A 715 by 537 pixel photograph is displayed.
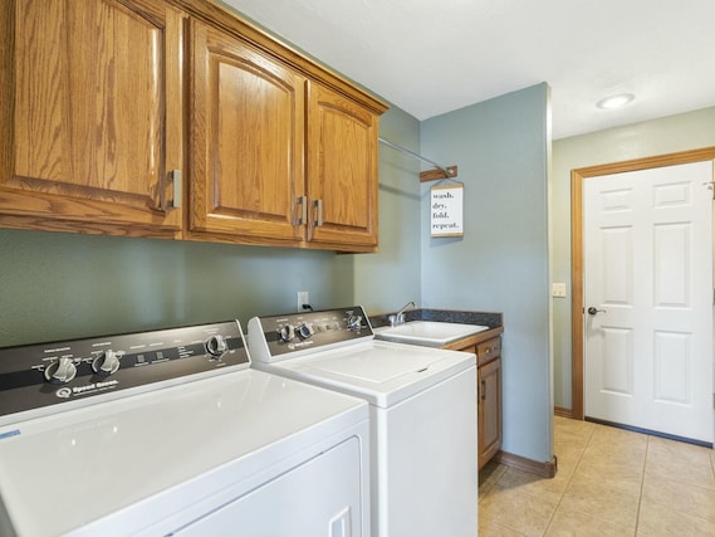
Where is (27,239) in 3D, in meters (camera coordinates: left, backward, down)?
(0.98, -1.12, -0.09)

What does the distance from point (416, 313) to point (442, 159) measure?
115cm

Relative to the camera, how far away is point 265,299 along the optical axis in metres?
1.71

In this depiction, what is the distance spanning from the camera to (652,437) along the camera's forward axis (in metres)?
2.62

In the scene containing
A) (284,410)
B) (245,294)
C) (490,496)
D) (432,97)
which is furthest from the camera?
(432,97)

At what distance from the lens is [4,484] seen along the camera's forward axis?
636mm

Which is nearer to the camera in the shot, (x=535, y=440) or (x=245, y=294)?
(x=245, y=294)

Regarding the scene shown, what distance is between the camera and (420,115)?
8.74 ft

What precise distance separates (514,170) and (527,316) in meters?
0.94

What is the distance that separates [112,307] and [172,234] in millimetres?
388

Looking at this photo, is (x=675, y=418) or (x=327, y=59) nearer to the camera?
(x=327, y=59)

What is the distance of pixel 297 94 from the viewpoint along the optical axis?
1.44 m

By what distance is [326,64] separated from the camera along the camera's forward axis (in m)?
2.09

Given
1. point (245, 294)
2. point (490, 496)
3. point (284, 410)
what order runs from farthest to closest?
point (490, 496) > point (245, 294) > point (284, 410)

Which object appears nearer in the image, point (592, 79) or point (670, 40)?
point (670, 40)

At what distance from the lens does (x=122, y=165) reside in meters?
1.00

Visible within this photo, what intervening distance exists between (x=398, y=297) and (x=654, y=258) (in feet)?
6.49

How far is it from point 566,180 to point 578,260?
697 mm

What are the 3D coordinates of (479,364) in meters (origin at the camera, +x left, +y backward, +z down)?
(-0.71, -2.05, 0.55)

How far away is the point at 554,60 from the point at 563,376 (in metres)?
2.41

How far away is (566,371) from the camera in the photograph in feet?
9.77

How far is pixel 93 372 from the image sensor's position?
101cm

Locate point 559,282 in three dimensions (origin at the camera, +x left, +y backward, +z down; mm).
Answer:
(-1739, -3015, 118)
